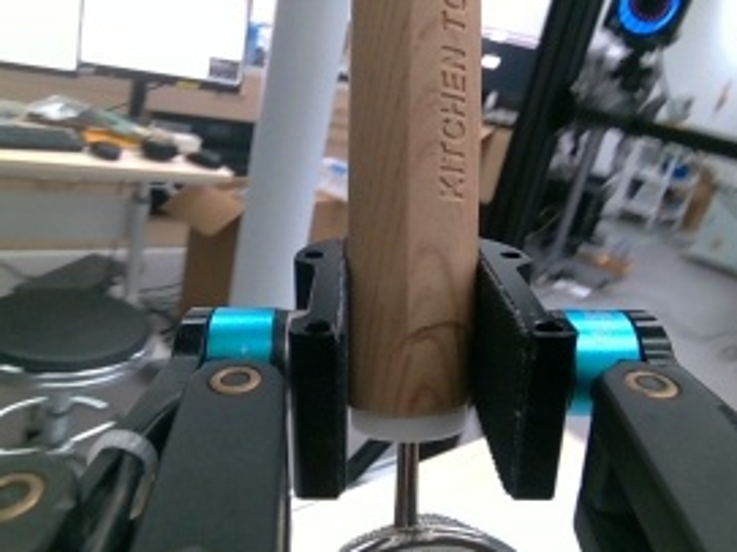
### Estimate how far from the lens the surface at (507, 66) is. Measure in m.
3.630

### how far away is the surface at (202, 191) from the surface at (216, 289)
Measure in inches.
11.7

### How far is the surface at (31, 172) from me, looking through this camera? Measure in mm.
1249

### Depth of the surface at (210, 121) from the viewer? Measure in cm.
253.7

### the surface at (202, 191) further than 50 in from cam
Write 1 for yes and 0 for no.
1

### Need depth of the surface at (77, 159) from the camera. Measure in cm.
132.9

